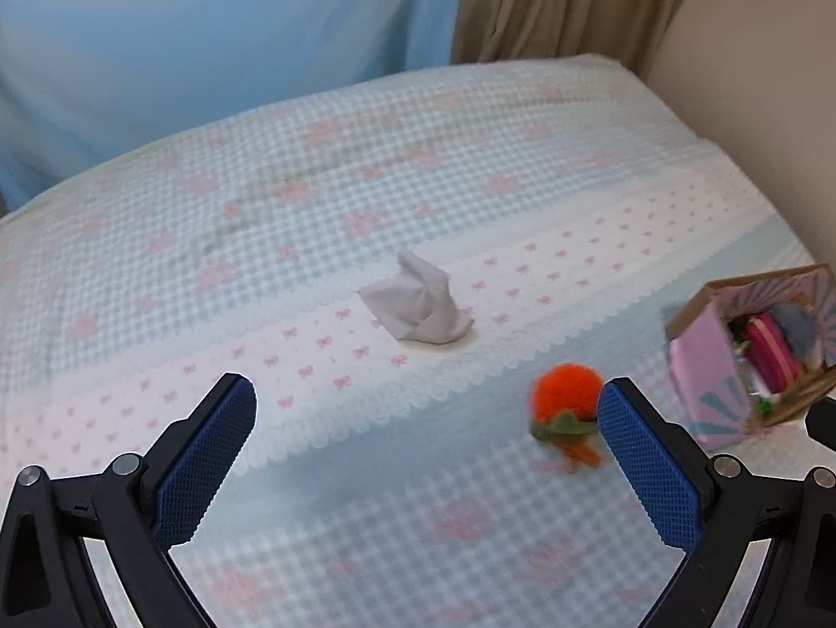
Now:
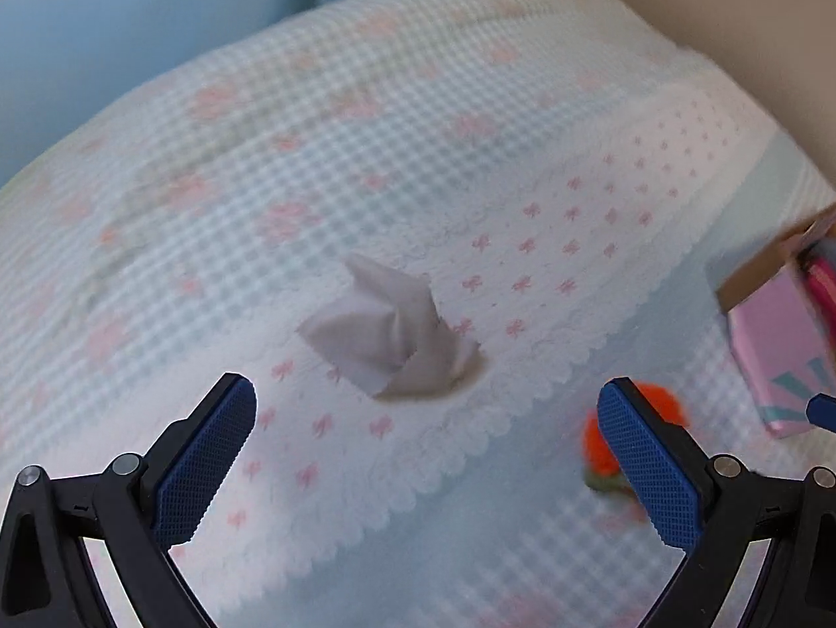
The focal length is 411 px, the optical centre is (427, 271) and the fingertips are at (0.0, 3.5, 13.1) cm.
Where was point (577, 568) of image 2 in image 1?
[512, 493]
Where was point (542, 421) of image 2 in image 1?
[508, 382]
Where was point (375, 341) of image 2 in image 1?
[407, 304]
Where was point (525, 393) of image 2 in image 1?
[499, 361]
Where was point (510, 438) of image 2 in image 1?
[482, 387]
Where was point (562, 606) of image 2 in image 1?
[495, 519]
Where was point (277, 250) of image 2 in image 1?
[353, 242]
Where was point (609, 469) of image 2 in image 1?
[544, 418]
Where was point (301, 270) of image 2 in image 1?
[367, 256]
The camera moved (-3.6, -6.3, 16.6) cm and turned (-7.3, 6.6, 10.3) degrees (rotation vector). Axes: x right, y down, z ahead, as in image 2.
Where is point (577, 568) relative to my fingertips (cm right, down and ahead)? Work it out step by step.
Match in image 1: (512, 493)
Lens distortion: too large to triangulate
Depth by eye: about 22.7 cm
Right of the camera: about 10.9 cm
Down from the camera: about 21.8 cm
Offset = (right, down, depth) - fingertips = (10.9, 21.8, 22.7) - (0.0, 3.5, 13.1) = (10.9, 18.3, 9.6) cm
Between the fingers? no
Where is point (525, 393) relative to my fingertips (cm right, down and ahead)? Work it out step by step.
Match in image 1: (499, 361)
Lens distortion: small
Corrected for the turn = (499, 361) rotated by (7.3, -6.6, -10.3) degrees = (460, 297)
Parallax in y = 297 - 393 = -96 px
Pixels from centre = 297 - 271 = 26 px
Depth = (focal length * move down - pixels from centre * move ahead) / parallax = (411 * (-6.3) - 26 * 16.6) / (-96) = (-2589.3 - 431.6) / (-96) = -3020.9 / (-96) = 31.5 cm
Right of the camera: about 7.9 cm
Down from the camera: about 9.9 cm
Offset = (right, down, depth) - fingertips = (7.9, 9.9, 31.5) - (0.0, 3.5, 13.1) = (7.9, 6.4, 18.4) cm
Between the fingers? no
